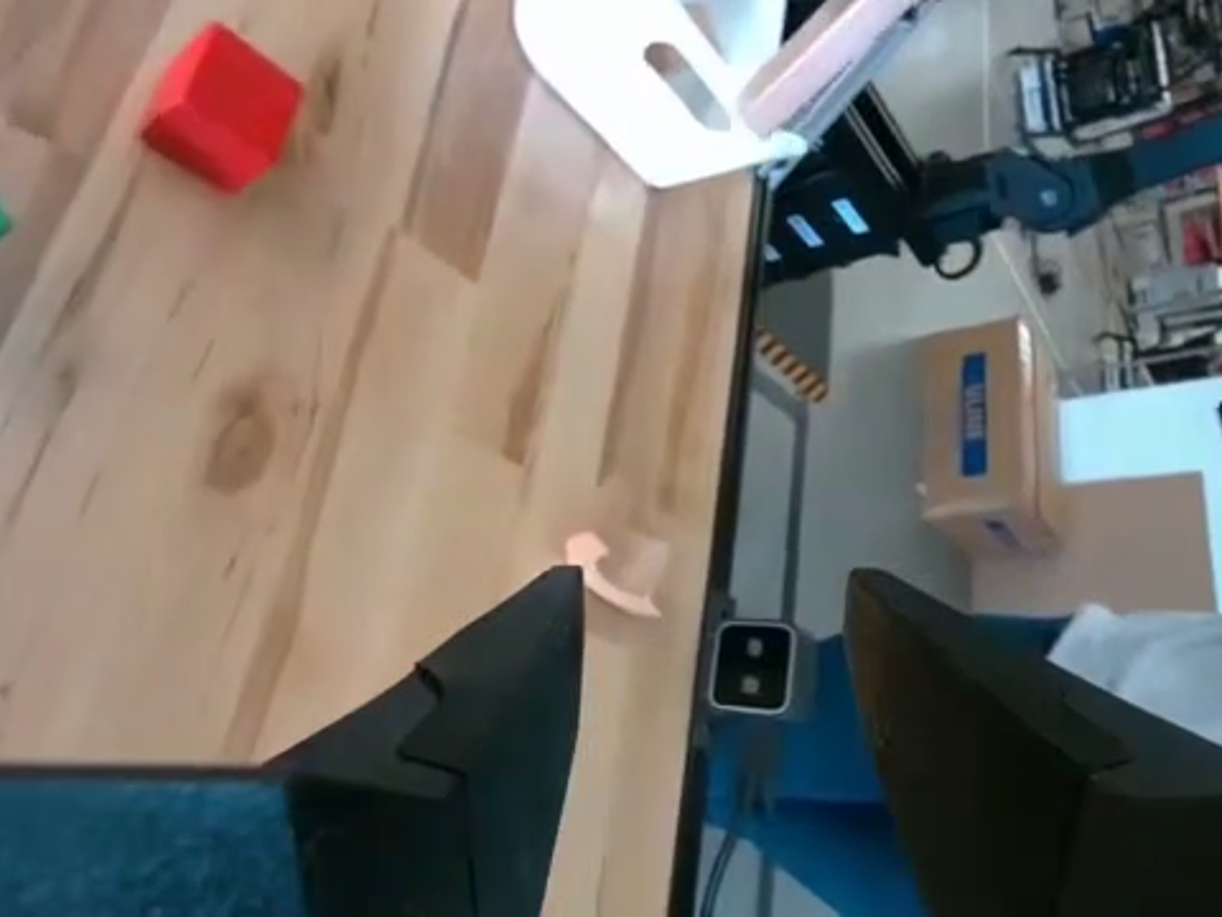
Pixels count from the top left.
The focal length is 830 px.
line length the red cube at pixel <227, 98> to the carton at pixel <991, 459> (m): 3.24
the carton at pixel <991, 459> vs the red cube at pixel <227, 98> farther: carton
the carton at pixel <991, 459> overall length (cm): 94
